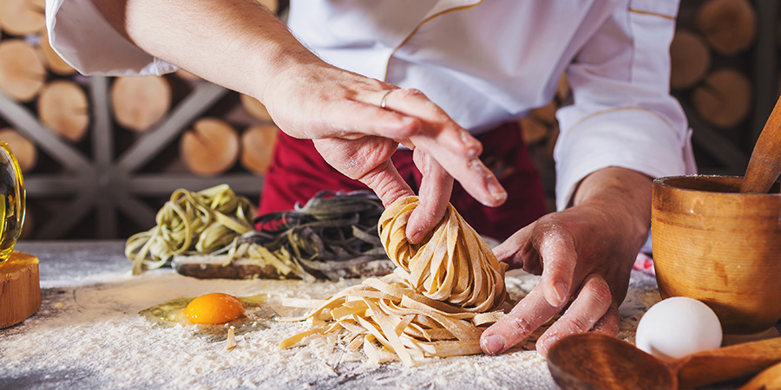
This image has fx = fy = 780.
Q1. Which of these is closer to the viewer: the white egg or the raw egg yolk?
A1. the white egg

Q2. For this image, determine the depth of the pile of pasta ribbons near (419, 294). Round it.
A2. 54 cm

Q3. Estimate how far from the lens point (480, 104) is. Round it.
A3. 80 cm

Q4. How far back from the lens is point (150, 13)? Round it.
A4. 58 cm

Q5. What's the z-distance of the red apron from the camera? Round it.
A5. 88 cm

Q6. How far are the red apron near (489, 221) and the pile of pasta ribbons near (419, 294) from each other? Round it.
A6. 35 cm

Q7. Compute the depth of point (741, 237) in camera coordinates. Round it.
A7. 46 cm

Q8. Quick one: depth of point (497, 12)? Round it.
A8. 74 cm

